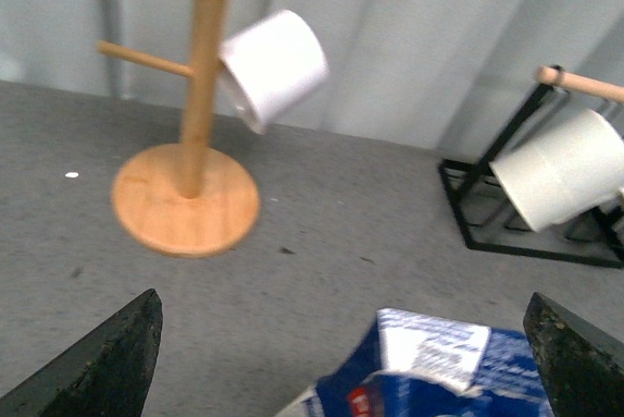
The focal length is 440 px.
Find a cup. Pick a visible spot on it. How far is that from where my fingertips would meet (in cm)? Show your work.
Where the fingertips would meet: at (337, 320), depth ~ 10.2 cm
Cup: at (274, 61), depth ~ 30.4 cm
Ahead = object depth - fingertip depth = 30.4 - 10.2 = 20.2 cm
Right of the fingertips ~ -2.7 cm
Down from the fingertips ~ -13.9 cm
Distance = sqrt(ahead**2 + right**2 + down**2) = sqrt(20.2**2 + (-2.7)**2 + (-13.9)**2) = 24.7 cm
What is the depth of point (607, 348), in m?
0.079
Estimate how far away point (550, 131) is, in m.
0.410
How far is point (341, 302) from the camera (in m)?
0.383
